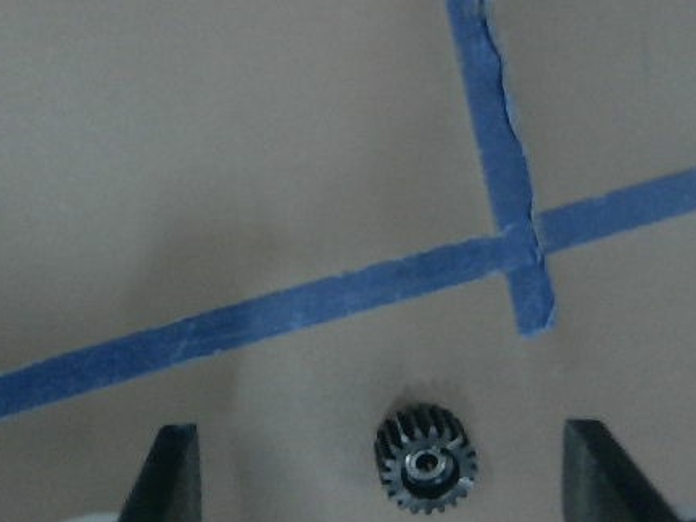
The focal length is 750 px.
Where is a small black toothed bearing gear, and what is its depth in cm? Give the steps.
Pixel: (424, 453)
Opposite edges: (400, 410), (446, 504)
Apparent size = sqrt((446 - 400)^2 + (504 - 410)^2) = 105 px
True size ≈ 2.4 cm
Distance = focal length * true size / apparent size = 750 * 2.4 / 105 = 17.1 cm
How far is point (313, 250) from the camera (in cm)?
16.2
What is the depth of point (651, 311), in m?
0.172
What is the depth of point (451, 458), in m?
0.168
